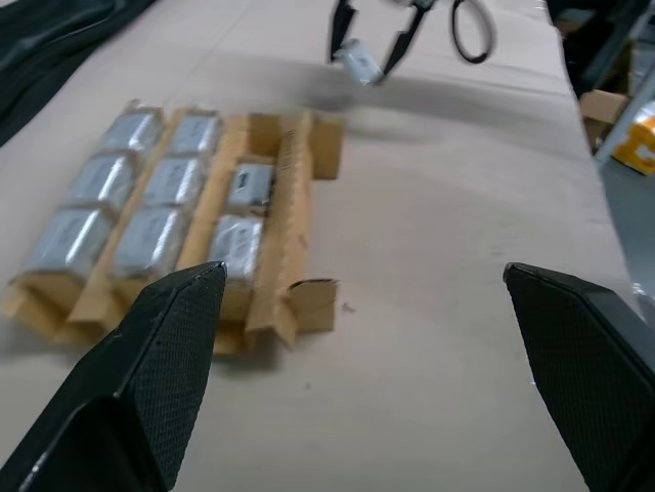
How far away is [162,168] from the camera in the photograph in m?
0.241

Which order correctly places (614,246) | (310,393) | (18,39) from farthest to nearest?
1. (18,39)
2. (614,246)
3. (310,393)

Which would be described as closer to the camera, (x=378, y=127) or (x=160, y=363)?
(x=160, y=363)

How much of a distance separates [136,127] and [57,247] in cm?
10.2

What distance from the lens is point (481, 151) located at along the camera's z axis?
341 millimetres

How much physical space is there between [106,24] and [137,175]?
28.5cm

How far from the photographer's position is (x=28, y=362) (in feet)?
0.682

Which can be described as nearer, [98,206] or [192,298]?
[192,298]

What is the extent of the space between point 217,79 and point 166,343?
1.292 feet

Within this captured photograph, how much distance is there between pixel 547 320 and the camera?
0.083m

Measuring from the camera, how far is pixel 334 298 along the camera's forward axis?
0.665 ft

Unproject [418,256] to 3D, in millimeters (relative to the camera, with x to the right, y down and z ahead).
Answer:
(59, 6, 264)

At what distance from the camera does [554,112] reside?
38.7cm

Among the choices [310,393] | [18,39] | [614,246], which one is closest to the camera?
[310,393]

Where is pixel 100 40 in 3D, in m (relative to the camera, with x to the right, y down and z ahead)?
(-0.247, -0.225, 0.431)

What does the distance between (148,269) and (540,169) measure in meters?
0.305

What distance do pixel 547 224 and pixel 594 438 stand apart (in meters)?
0.253

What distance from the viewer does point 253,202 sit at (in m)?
0.228

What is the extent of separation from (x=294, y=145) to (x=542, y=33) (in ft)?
1.372

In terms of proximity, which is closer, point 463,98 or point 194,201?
point 194,201

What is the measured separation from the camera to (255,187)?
23.6 cm

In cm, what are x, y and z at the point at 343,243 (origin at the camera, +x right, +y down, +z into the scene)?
(1.0, -0.3, 27.0)

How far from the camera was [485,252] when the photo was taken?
269 millimetres
